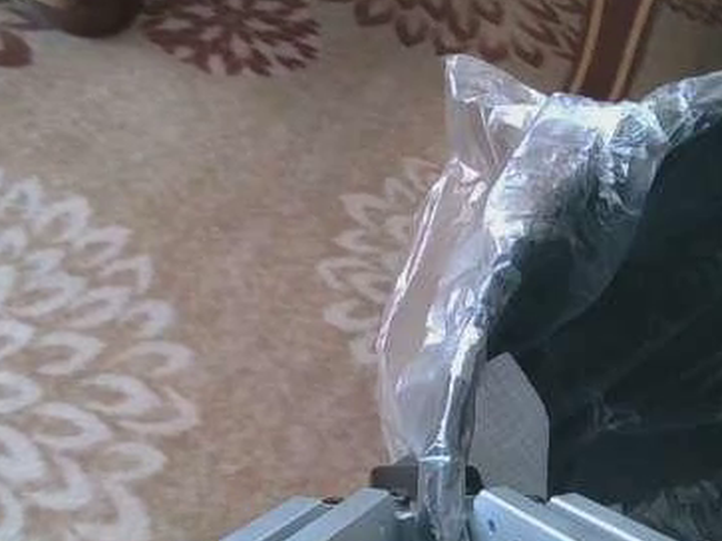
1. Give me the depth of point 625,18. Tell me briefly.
The range from the camera to point 625,18 is 30.3 inches.
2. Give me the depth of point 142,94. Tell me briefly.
The range from the camera to point 142,94 is 33.2 inches.
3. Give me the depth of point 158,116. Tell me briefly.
The range from the camera to point 158,116 is 32.6 inches.
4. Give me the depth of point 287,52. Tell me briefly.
The range from the camera to point 287,52 is 37.3 inches.
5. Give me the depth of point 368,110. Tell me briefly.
The range from the camera to point 368,110 is 36.2 inches.
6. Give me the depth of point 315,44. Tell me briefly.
The range from the camera to point 315,44 is 38.1 inches.
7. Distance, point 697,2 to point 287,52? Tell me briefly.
A string stretched from point 697,2 to point 287,52 would measure 29.5 inches.
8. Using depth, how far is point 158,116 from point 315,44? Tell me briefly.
The distance from point 158,116 to point 315,44 is 9.4 inches.
